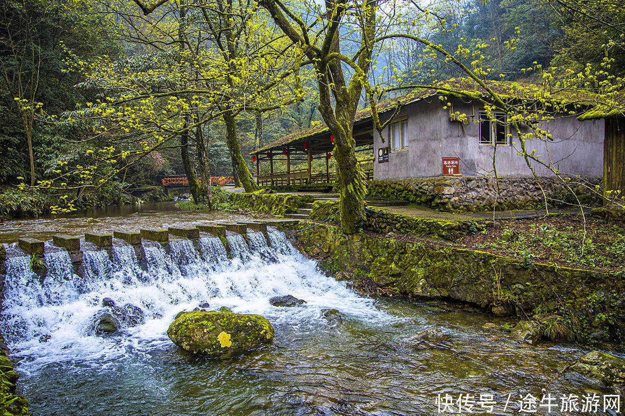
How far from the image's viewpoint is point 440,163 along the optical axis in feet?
36.9

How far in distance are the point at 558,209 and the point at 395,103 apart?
247 inches

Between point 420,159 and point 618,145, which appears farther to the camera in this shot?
point 420,159

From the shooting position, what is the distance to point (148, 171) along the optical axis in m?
25.5

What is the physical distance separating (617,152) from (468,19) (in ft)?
129

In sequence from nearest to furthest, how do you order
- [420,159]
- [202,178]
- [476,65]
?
[476,65], [420,159], [202,178]

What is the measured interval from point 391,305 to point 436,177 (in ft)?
18.1

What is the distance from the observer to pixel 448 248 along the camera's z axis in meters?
7.49

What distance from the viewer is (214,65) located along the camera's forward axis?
12.0m

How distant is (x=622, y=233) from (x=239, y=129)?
112ft

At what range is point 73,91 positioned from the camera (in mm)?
18453

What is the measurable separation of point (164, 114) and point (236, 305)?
5750mm

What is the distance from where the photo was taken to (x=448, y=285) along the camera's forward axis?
733 cm

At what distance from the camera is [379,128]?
7.90 m

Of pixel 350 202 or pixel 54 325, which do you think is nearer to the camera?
pixel 54 325

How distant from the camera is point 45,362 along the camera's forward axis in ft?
16.5

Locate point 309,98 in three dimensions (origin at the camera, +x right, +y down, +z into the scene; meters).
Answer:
(-0.36, -12.26, 37.78)

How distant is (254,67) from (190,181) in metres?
11.3

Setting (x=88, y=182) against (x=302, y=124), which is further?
(x=302, y=124)

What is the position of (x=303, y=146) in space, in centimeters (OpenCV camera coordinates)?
(-53, -380, 2080)

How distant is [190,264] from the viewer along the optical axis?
28.0 ft

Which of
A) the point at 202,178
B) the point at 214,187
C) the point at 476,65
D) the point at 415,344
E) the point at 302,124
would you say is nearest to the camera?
the point at 415,344

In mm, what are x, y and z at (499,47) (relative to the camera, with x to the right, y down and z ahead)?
(19882, -17109, 35781)
